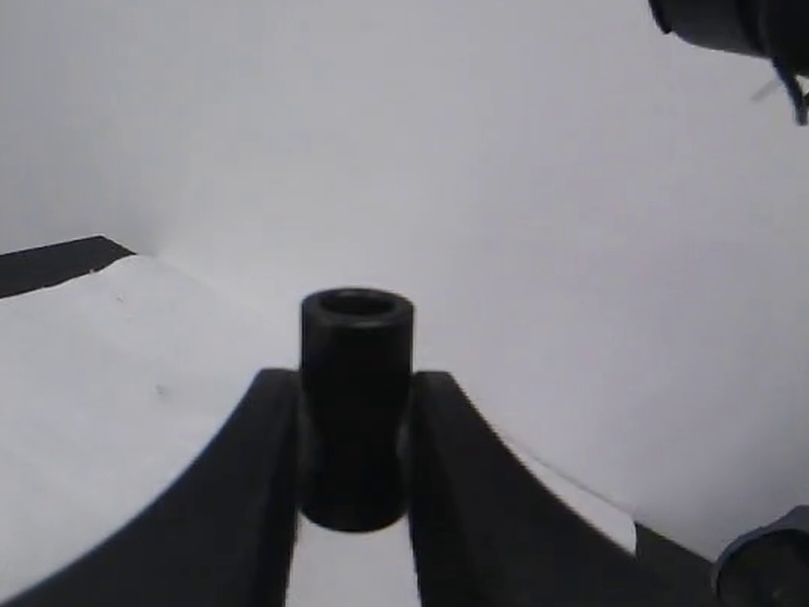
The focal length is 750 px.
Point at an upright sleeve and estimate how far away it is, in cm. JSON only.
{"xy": [355, 412], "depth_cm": 10.8}
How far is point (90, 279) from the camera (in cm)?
80.2
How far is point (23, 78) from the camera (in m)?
0.924
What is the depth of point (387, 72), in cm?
72.4
